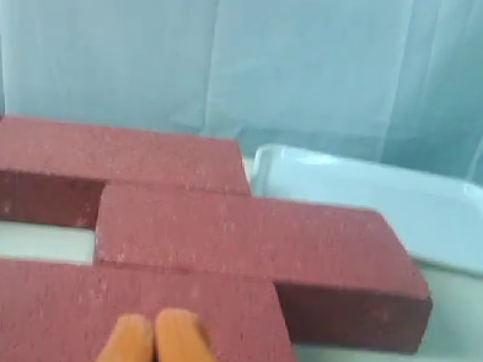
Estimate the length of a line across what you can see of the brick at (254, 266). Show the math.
True span ~ 23.0 cm
Endpoints: (96, 249), (426, 286)
Span in pixels = sqrt((426 - 96)**2 + (286 - 249)**2) = 332 px
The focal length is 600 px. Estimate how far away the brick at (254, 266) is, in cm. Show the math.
Depth = focal length * true span / span in pixels = 600 * 23.0 / 332 = 41.6 cm
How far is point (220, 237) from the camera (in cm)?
44.7
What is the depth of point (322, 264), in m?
0.43
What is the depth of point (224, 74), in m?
0.68
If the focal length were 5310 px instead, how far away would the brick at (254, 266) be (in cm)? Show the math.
Depth = focal length * true span / span in pixels = 5310 * 23.0 / 332 = 367.9 cm
